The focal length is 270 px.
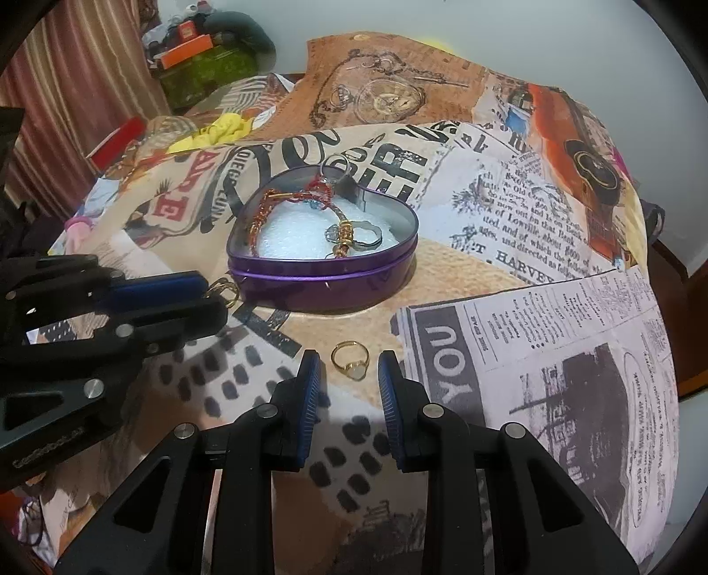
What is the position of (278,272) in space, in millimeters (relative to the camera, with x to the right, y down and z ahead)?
(-31, -9, 123)

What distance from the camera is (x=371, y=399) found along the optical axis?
118 mm

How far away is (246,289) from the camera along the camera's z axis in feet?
0.44

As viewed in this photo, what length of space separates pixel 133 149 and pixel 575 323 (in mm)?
1094

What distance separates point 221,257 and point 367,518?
0.18m

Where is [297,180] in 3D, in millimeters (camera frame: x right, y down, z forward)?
(-32, -75, 172)

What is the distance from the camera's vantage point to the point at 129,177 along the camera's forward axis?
0.904ft

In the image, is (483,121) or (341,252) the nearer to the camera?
(341,252)

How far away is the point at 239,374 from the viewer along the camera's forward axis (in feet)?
0.40

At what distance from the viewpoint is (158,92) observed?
3.399 ft

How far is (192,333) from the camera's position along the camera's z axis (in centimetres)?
10.1

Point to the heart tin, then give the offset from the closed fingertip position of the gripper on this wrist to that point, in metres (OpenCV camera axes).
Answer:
(323, 283), offset (-0.011, -0.040, -0.003)

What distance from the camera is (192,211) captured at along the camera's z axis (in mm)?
220

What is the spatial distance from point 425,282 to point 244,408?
0.390ft

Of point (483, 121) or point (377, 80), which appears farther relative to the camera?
point (377, 80)

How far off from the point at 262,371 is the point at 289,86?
94.5 cm

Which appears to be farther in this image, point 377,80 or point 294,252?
point 377,80

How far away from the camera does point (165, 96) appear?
1086 mm
